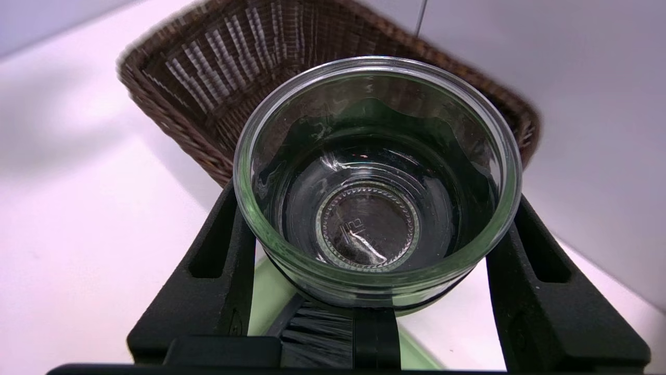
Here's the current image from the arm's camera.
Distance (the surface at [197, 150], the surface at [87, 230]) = 6 inches.
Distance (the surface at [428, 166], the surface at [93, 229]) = 12 inches.
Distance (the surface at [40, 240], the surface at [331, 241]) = 12 inches.
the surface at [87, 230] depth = 12 inches.
